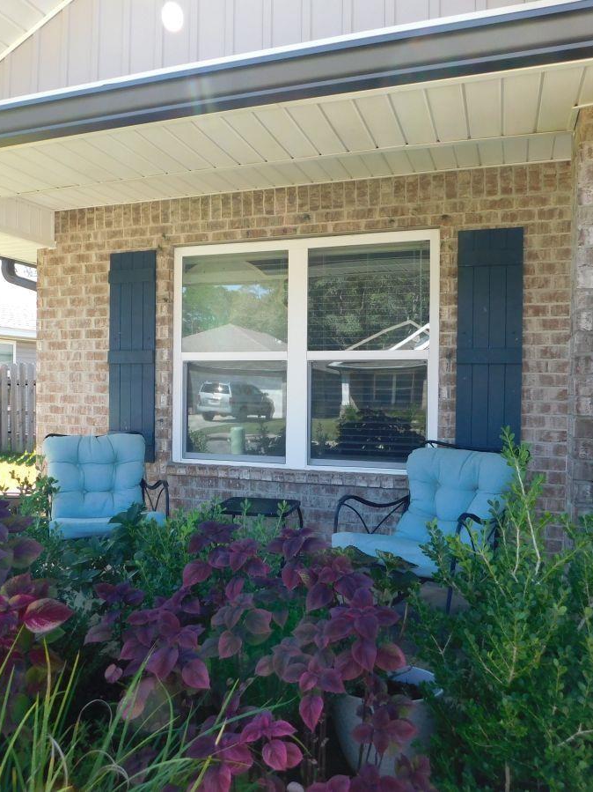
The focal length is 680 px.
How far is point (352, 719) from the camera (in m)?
1.957
